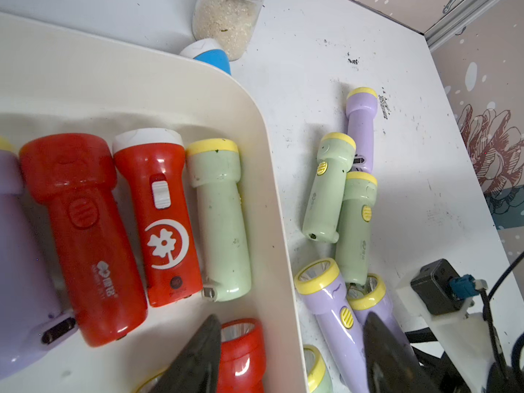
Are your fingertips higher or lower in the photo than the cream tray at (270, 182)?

lower

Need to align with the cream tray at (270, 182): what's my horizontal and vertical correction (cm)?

left: 1.6, then up: 0.4

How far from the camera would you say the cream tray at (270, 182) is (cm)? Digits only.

18.7

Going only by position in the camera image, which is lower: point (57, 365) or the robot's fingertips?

point (57, 365)

